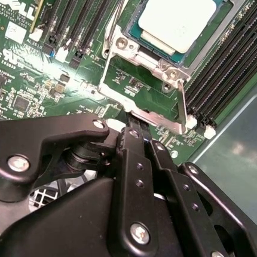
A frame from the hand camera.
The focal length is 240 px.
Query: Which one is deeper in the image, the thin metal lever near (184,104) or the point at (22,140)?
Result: The thin metal lever near (184,104).
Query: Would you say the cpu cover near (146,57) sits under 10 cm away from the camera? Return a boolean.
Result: False
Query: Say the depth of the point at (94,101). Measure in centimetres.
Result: 20.2 cm.
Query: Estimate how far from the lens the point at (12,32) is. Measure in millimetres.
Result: 170 mm.
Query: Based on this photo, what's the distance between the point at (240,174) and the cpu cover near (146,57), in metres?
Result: 0.111 m.
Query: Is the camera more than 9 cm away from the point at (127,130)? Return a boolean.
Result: True
